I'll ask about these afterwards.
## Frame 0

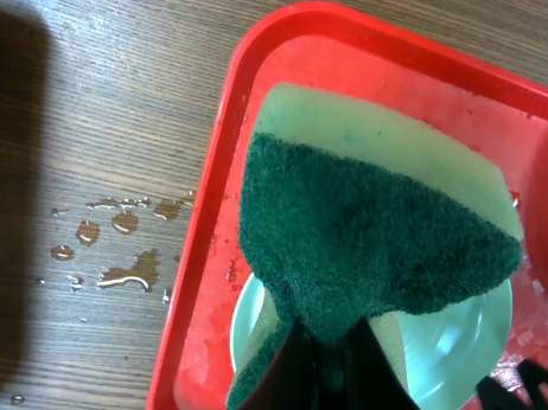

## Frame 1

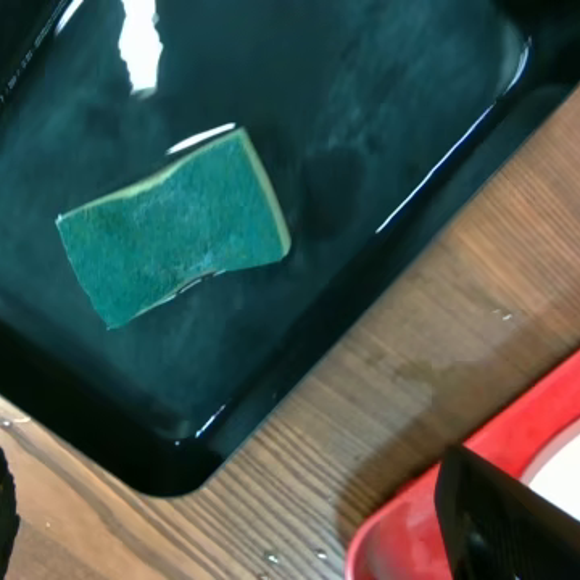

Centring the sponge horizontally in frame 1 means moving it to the right.
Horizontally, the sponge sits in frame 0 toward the right.
